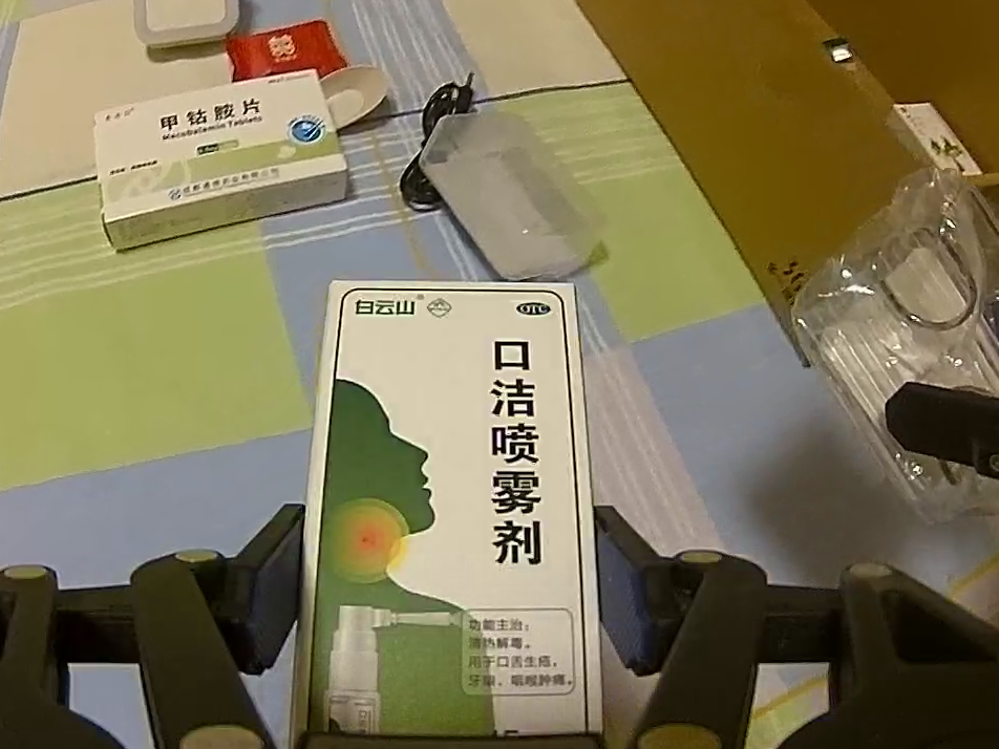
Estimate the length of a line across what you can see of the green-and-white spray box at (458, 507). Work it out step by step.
True size: about 5.3 cm
Endpoints: (307, 511), (591, 505)
Size in the image = sqrt((591 - 307)^2 + (511 - 505)^2) = 284 px
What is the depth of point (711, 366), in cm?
35.5
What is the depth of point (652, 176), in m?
0.419
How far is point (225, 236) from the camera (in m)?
0.370
